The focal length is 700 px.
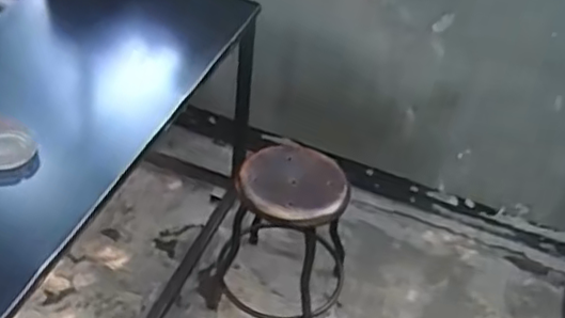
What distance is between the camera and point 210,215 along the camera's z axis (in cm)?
194.3

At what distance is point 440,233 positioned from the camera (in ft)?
6.237

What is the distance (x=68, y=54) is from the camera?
2554mm

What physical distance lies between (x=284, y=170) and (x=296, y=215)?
0.384 feet

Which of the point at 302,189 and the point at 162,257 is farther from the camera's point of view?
the point at 162,257

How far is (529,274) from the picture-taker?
1.812 m

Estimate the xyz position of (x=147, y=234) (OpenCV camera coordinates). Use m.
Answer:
(-0.344, 0.197, 1.829)

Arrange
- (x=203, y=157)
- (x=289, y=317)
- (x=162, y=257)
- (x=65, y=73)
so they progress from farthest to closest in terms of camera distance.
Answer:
(x=65, y=73) > (x=203, y=157) > (x=162, y=257) > (x=289, y=317)

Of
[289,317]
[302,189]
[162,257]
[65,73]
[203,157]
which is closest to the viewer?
[302,189]

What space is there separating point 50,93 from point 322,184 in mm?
1544

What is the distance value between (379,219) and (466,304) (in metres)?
0.345

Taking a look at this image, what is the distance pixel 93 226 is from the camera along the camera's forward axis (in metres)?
1.855

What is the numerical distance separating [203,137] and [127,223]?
37.2 cm

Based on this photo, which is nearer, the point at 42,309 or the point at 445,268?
the point at 42,309

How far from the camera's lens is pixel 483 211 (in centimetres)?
184.2

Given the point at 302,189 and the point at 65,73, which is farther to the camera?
the point at 65,73

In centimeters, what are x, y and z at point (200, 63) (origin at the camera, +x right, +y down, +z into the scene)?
(-18.4, -21.5, 162.7)

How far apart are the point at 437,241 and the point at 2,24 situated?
1.851 meters

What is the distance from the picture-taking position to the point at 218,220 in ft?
6.213

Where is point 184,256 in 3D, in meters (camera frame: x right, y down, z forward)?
(-0.253, 0.256, 1.830)

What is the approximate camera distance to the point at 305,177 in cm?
149.8

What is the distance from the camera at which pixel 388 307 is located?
1.750 meters

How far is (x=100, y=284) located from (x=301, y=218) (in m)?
0.583
